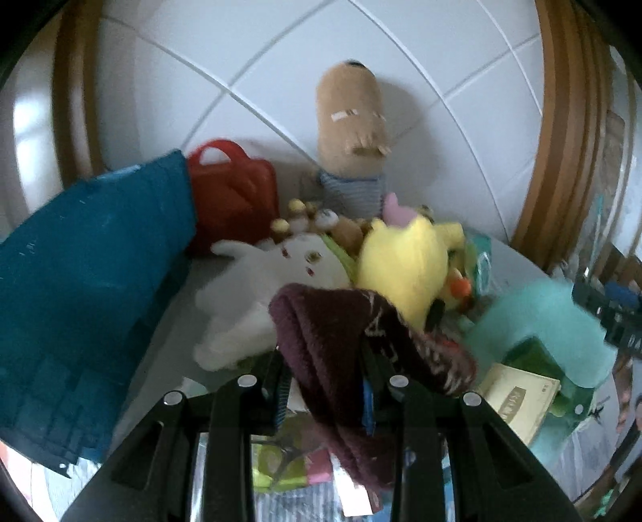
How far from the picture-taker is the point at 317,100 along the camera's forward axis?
0.467 m

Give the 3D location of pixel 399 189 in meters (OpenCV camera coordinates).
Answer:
(0.241, -0.248, 0.699)

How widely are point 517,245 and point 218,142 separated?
3.572 feet

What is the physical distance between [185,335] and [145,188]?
10.85 inches

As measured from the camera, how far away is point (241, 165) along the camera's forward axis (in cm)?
50.9

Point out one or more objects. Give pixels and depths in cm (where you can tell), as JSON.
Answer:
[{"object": "yellow plush", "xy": [401, 265], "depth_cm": 28.4}, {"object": "maroon knit hat", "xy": [345, 341]}, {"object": "red bag", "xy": [237, 201], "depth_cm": 51.7}]

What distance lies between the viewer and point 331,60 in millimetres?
456

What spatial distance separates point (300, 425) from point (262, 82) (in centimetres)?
71.0

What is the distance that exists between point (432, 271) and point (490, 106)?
0.721 meters

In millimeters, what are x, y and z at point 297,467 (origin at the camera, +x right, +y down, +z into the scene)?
(-26, 220, 211)

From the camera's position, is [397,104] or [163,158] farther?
[397,104]

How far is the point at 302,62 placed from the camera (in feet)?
1.498

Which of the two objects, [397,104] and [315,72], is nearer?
[315,72]

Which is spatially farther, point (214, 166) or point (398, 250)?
point (214, 166)

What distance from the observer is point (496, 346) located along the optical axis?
0.920ft

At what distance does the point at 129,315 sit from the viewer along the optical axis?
0.910 ft

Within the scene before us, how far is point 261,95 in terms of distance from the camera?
50.2 cm

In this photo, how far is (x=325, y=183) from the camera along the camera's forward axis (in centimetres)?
55.2
